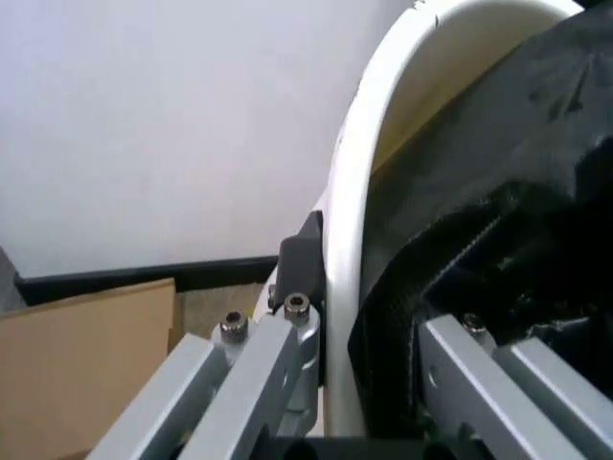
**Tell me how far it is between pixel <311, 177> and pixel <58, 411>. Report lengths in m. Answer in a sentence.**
They're about 0.414 metres apart.

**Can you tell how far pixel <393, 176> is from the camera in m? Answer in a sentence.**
It's about 0.122 metres away.

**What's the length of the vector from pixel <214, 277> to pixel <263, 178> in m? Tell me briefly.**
Around 0.175 metres.

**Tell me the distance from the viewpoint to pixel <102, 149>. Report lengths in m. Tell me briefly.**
Somewhere near 0.419 metres.

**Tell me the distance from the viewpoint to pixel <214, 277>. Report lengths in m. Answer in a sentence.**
It's 0.557 metres away.

